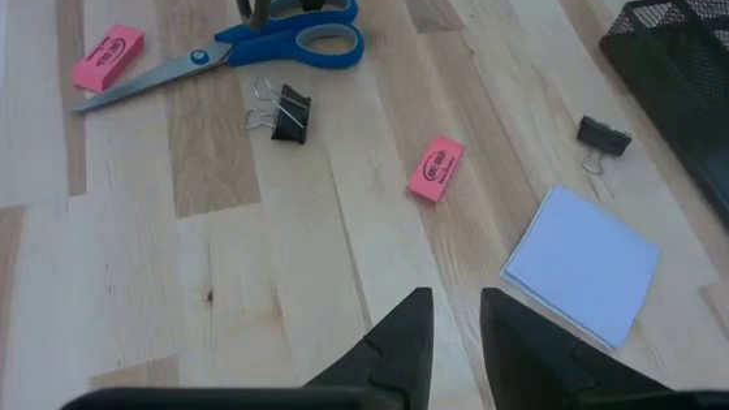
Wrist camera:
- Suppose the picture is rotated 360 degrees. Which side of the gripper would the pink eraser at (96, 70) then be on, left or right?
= left
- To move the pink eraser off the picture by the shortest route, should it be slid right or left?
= left
